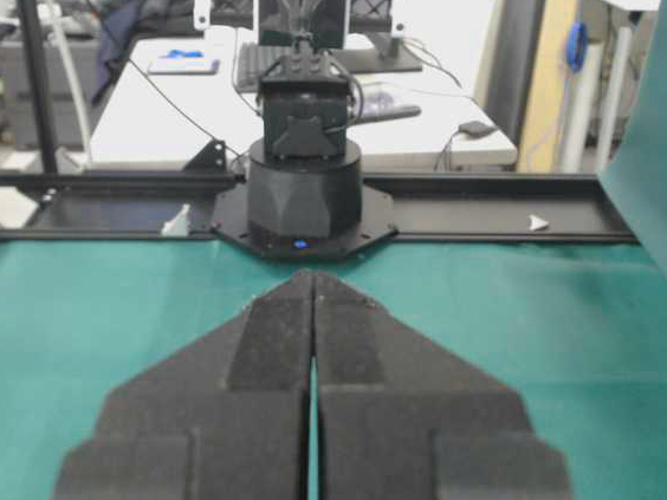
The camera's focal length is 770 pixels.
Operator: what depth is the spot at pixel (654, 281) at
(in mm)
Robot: 804 mm
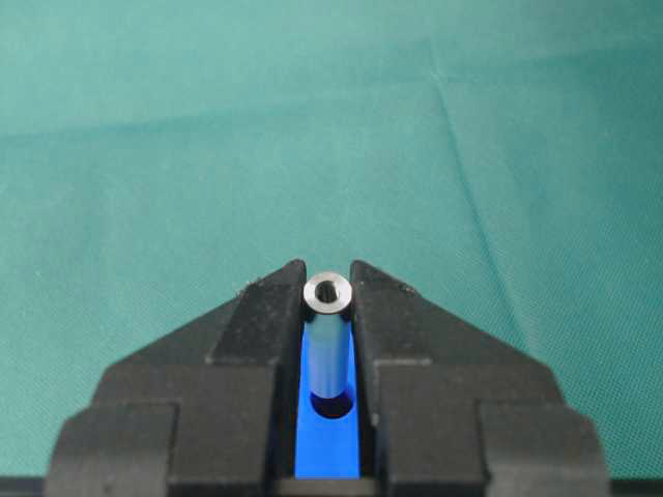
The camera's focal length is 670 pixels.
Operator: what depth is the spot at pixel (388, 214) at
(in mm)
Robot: 294 mm
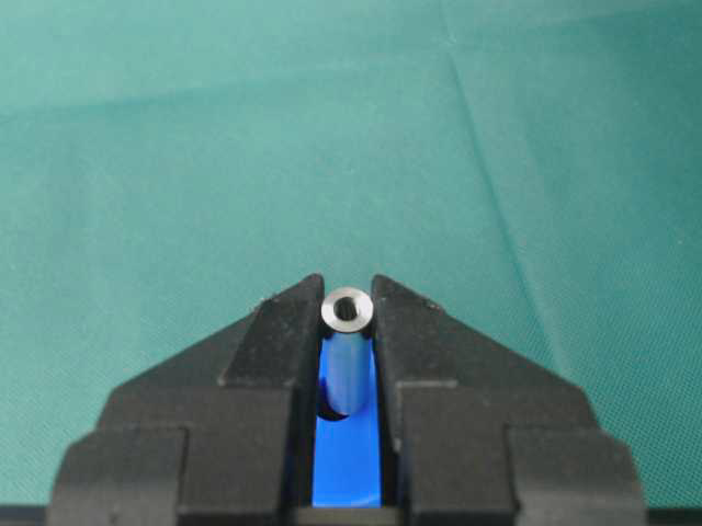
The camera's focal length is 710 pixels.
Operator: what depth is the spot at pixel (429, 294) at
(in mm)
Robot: 264 mm
